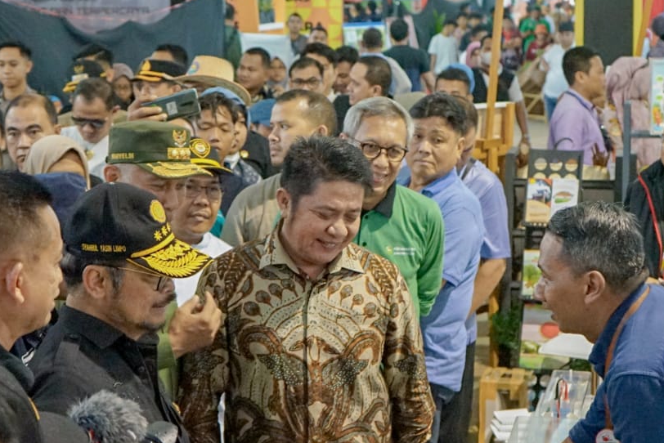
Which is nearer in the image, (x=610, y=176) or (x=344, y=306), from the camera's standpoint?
(x=344, y=306)

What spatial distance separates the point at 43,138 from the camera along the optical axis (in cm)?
456

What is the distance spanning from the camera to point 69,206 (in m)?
3.65

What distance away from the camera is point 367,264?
123 inches

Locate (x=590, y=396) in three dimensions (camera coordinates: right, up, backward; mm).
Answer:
(854, -576, -4249)

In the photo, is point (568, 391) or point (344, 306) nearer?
point (344, 306)

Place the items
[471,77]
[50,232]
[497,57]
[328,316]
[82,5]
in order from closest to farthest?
[50,232] → [328,316] → [497,57] → [471,77] → [82,5]

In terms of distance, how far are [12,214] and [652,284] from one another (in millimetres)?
1293

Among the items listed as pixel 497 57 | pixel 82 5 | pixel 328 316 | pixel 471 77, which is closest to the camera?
pixel 328 316

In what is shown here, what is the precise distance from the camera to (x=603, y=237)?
2.55 m

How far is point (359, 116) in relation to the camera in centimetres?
421

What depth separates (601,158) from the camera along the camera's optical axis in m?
8.12

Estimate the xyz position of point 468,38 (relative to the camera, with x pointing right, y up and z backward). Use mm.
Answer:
(2093, 2792, -19678)

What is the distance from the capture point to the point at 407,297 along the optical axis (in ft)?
10.4

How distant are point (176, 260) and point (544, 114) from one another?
13128 mm

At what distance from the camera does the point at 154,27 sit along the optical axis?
990 cm

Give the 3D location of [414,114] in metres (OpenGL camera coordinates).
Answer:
(0.31, 0.40, -4.78)

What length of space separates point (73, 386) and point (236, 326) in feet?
2.57

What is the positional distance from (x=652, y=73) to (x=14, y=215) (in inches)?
196

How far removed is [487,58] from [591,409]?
46.8 feet

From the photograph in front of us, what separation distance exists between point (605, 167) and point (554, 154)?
4.61 feet

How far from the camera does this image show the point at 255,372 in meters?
3.01

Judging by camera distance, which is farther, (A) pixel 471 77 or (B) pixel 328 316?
(A) pixel 471 77
